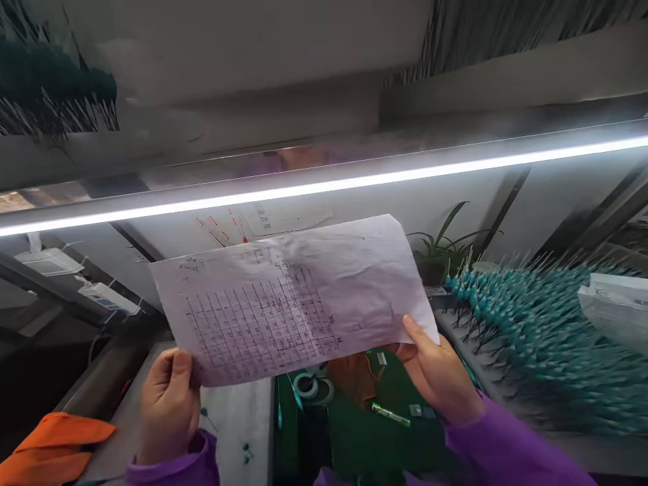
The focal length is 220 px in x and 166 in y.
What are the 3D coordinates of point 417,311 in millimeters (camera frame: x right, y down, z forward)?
(112, 110, 281)

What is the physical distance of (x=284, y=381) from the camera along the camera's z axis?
0.582 meters

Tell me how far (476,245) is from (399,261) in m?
0.807

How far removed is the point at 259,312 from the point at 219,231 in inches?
21.91

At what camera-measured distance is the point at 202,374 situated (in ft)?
0.777

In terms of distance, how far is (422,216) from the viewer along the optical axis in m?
0.788

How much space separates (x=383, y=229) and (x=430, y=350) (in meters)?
0.180

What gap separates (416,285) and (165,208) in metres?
0.315

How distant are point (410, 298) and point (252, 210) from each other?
565 mm

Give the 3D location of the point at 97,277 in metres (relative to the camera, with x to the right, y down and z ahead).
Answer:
(-0.664, 0.135, 0.553)

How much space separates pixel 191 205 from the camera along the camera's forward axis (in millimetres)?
218

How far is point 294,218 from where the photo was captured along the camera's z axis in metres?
0.743

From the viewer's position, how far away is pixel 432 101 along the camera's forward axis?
278 millimetres

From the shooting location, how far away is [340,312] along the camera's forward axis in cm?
26.6

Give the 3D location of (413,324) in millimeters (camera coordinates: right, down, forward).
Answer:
(105, 130, 275)

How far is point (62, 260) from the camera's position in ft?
1.489

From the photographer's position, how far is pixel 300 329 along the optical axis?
25.9 cm

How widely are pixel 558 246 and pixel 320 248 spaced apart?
2.629 feet
